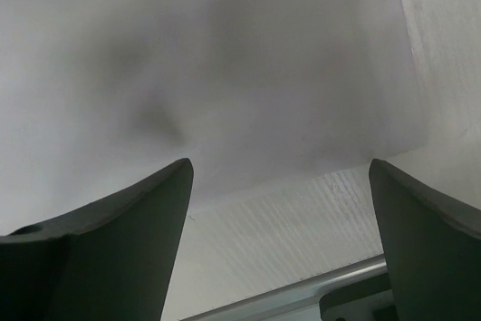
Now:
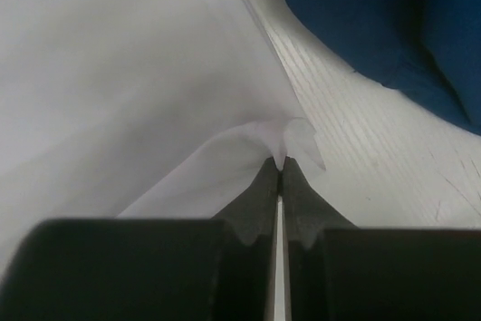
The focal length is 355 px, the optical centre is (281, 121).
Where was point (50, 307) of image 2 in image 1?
on the gripper
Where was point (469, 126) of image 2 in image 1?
out of view
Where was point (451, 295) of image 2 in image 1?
on the gripper
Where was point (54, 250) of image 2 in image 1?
on the gripper
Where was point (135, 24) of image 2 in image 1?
out of view
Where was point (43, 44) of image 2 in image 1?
out of view
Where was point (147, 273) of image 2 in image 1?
on the gripper
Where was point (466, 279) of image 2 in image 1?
on the gripper
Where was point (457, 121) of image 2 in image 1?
out of view
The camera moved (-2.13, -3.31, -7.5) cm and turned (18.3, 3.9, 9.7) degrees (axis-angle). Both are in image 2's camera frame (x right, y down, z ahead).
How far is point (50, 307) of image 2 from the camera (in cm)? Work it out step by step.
Match in image 1: it moves with the camera, so can't triangulate
Depth by eye ≈ 3.0 cm
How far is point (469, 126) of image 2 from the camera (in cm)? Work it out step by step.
Match in image 1: out of view, so can't triangulate
Depth by eye ≈ 21.6 cm
